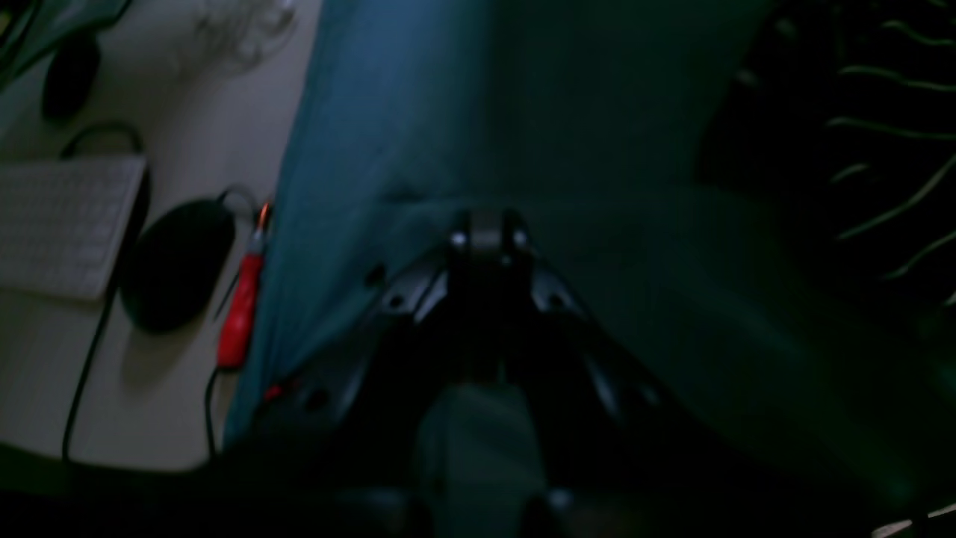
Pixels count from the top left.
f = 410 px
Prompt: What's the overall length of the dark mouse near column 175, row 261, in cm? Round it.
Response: 11 cm

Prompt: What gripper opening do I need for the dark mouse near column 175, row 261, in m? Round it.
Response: 0.07 m

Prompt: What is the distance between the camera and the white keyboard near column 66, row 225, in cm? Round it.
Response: 36 cm

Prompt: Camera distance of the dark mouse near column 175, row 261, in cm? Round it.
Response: 30 cm

